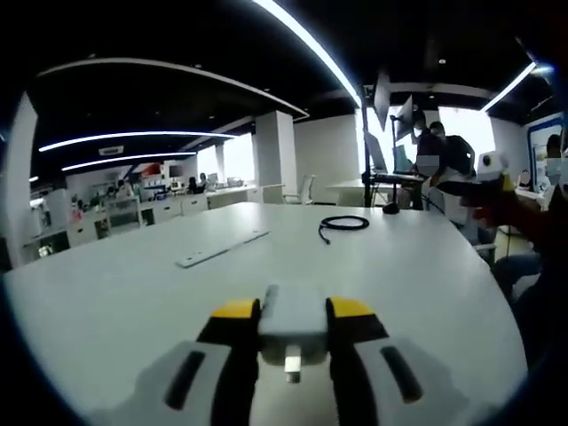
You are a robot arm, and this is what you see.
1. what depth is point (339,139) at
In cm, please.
496.9 cm
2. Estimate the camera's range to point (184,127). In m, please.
4.487 m
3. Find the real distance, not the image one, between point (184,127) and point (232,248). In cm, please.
562.6 cm
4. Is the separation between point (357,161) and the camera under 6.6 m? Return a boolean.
True
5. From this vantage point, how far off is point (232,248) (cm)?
44.9 cm
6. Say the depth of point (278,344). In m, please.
0.075 m
